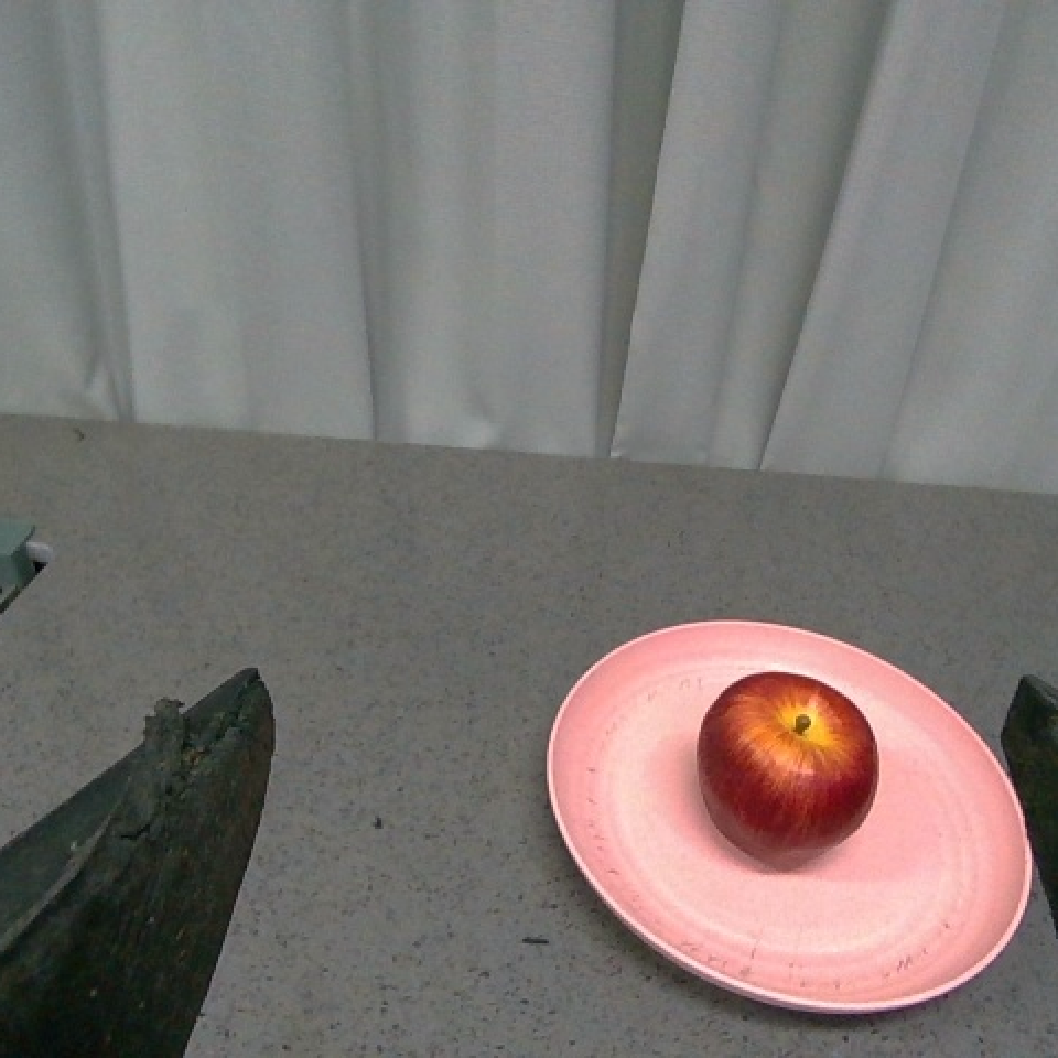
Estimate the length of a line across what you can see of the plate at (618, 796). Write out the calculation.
Physical size ≈ 22.1 cm
Edges: (562, 704), (1015, 930)
Size in the image = √((1015 - 562)² + (930 - 704)²) = 506 px
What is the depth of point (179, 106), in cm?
60.0
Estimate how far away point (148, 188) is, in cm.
63.0
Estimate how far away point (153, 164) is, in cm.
62.0
